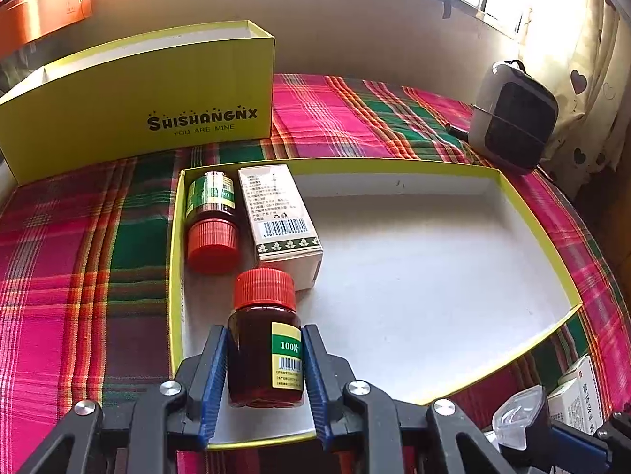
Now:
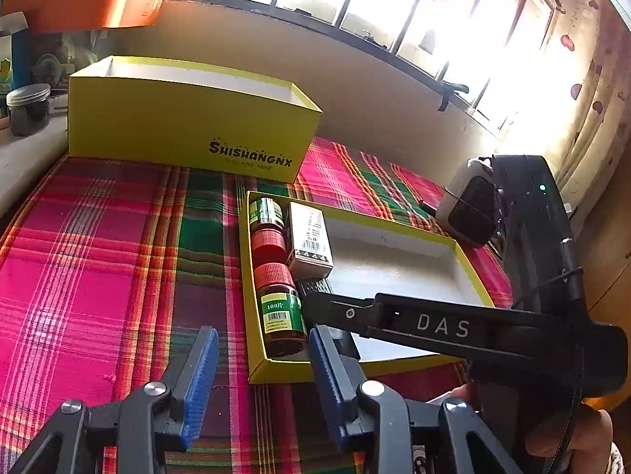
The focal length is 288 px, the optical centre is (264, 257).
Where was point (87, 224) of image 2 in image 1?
[26, 264]
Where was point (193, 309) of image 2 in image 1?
[128, 350]
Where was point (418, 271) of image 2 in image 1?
[457, 222]
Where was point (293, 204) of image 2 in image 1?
[246, 170]
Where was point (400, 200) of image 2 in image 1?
[421, 128]
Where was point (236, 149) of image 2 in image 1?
[180, 117]
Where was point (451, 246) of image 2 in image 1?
[493, 178]
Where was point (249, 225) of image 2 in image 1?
[183, 219]
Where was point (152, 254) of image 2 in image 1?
[84, 284]
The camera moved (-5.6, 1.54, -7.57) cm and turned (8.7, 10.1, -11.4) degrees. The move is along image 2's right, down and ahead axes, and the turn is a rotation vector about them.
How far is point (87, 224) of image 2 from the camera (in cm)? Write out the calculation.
Match in image 1: (26, 264)
Lens distortion: too large to triangulate
Depth ~ 20.3 cm
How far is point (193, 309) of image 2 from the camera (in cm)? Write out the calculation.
Match in image 1: (128, 350)
Lens distortion: too large to triangulate
Depth ~ 18.6 cm
